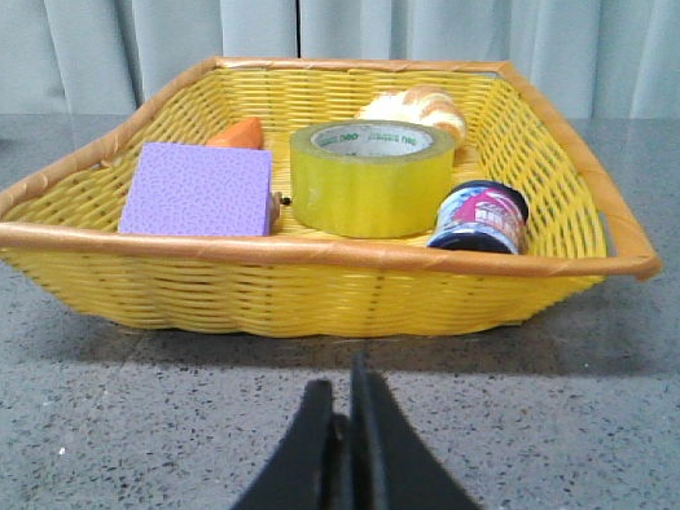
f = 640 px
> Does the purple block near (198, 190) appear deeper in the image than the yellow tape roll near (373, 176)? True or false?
False.
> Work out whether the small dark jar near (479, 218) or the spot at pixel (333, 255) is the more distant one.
The small dark jar near (479, 218).
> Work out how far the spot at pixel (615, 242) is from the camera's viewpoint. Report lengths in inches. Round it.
Approx. 10 inches.
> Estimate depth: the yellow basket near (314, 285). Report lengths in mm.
Approx. 262 millimetres.
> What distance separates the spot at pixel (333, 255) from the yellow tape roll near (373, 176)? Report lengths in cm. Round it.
Approx. 15 centimetres.
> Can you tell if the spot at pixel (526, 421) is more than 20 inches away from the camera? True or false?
False.
